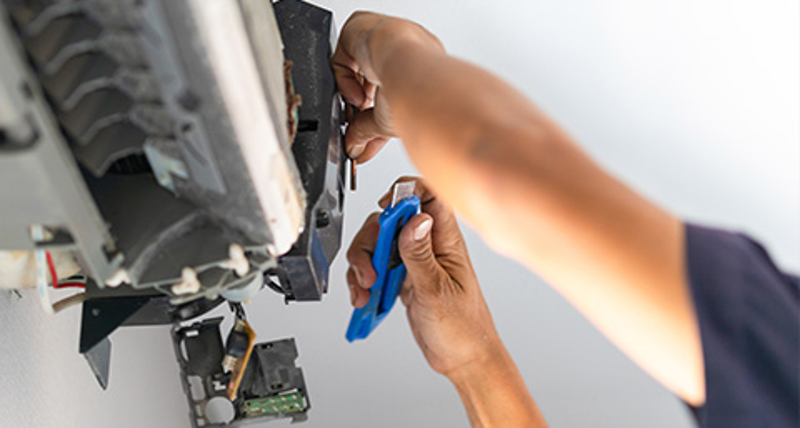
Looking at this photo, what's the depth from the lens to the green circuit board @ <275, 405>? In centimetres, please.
~104.3 cm
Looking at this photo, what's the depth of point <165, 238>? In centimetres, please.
~77.8 cm
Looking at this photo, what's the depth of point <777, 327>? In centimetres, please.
~68.2 cm
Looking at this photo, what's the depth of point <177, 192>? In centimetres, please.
~77.8 cm
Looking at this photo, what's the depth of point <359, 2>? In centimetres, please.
~123.6 cm
